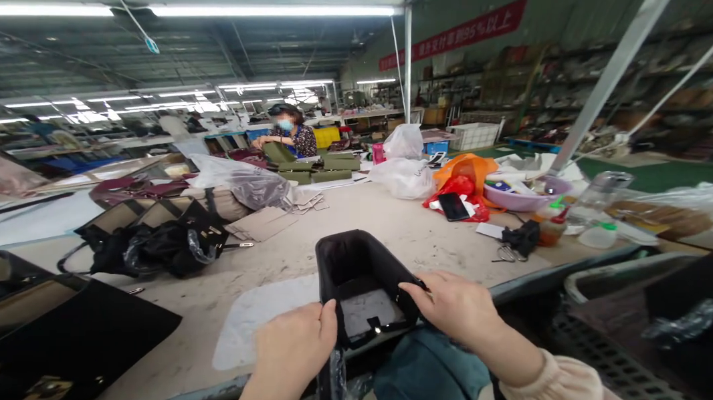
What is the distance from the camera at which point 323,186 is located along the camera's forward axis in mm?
1236

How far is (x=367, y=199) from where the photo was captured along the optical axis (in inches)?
38.85

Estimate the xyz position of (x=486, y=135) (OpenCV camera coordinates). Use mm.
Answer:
(2462, -1604, 3970)

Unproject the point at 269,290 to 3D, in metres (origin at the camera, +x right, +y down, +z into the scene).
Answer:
(-0.232, 0.319, 0.535)

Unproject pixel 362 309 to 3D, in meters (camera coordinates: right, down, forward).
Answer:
(0.015, 0.336, 0.451)

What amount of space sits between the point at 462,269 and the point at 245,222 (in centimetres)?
78.0

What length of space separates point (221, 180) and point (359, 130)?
5.870m

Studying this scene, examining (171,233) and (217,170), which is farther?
(217,170)

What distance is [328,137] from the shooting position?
199.31 inches

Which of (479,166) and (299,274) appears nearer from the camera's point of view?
(299,274)

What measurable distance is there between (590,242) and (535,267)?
0.753ft

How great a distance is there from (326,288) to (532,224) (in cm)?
66.6

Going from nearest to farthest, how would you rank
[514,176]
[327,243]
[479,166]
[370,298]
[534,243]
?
[327,243], [370,298], [534,243], [514,176], [479,166]

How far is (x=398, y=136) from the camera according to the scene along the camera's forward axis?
1.390 m

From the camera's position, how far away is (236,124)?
4554 millimetres

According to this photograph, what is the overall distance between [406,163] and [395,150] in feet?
1.505

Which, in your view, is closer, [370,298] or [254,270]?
[370,298]

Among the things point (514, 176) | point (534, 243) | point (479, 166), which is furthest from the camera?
point (479, 166)

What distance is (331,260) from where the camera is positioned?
431 mm

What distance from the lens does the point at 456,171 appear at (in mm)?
985

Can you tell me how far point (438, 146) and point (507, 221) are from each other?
1.881 m

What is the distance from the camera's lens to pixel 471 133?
12.838 ft

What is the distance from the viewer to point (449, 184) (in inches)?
33.22
